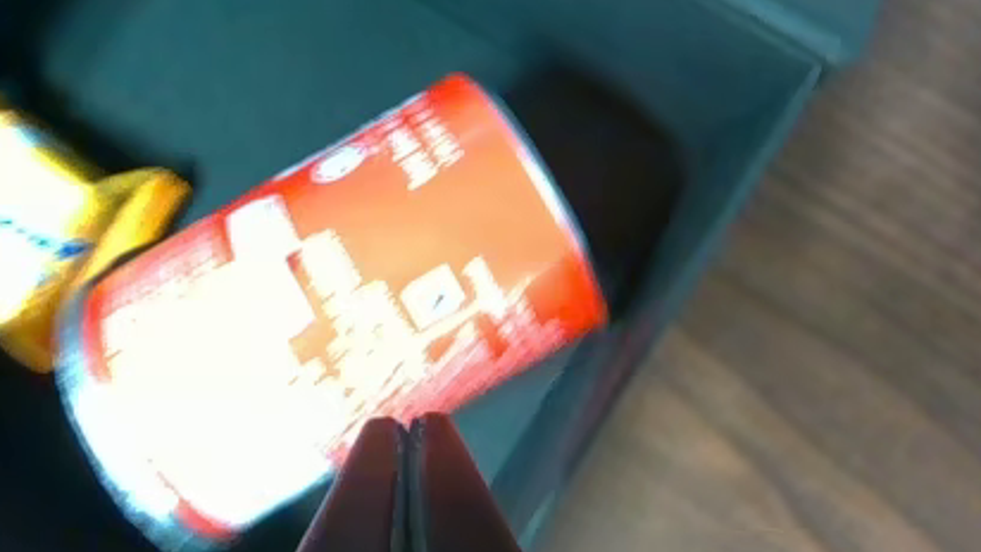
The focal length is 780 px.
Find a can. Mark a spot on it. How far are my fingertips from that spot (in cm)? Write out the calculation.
Where the fingertips would meet: pixel (393, 474), depth ≈ 9.5 cm
Can: pixel (384, 281), depth ≈ 14.8 cm
Ahead = object depth − fingertip depth = 14.8 − 9.5 = 5.3 cm
Right of the fingertips ≈ -0.2 cm
Down from the fingertips ≈ -1.7 cm
Distance = √(ahead² + right² + down²) = √(5.3² + (-0.2)² + (-1.7)²) = 5.6 cm
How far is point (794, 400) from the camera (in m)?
0.204
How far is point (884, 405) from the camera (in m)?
0.201
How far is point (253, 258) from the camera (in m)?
0.154
